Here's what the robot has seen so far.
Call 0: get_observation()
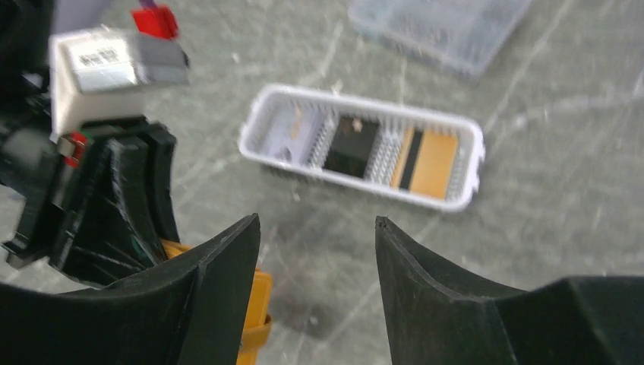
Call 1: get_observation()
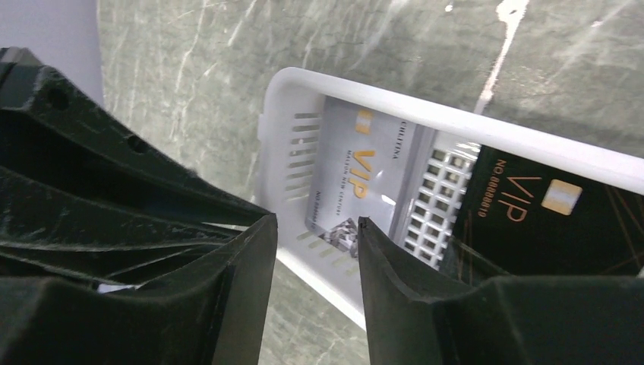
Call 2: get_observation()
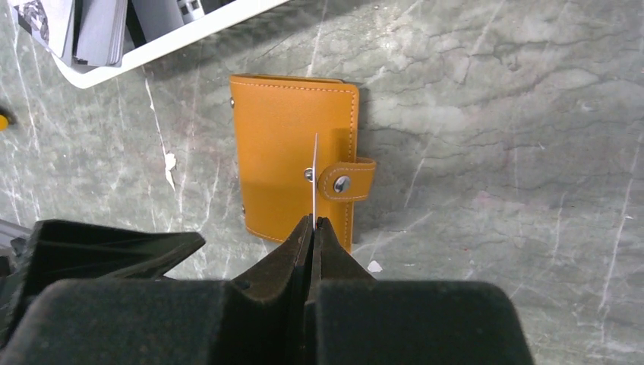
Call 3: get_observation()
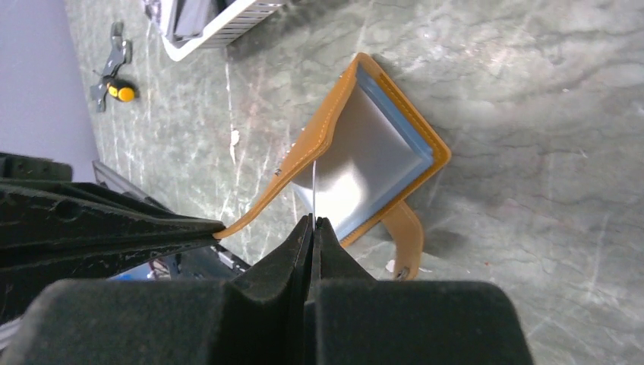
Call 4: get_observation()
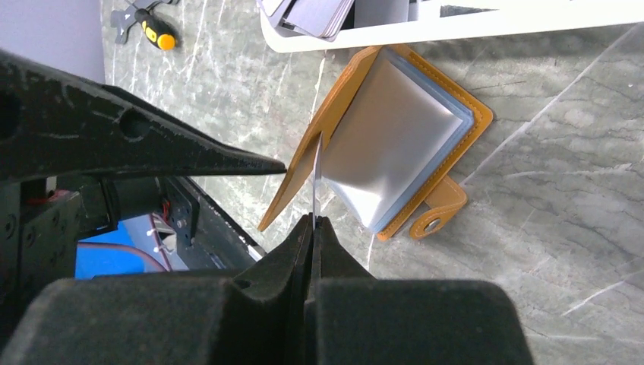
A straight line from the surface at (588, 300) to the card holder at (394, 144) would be 11.5 cm long.
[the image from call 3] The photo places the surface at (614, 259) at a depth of 12.7 cm.
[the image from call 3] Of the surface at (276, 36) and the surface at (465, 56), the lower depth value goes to the surface at (465, 56).
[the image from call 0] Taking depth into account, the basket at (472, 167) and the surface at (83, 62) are 32.9 cm apart.
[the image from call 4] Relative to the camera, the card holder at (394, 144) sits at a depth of 17.0 cm.
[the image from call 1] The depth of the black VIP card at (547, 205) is 12.7 cm.
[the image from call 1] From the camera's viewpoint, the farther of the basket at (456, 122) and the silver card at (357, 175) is the silver card.
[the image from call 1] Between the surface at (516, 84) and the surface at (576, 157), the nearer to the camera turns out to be the surface at (576, 157).
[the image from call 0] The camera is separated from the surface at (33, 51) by 19.1 cm.
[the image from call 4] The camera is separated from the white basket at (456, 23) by 12.7 cm.
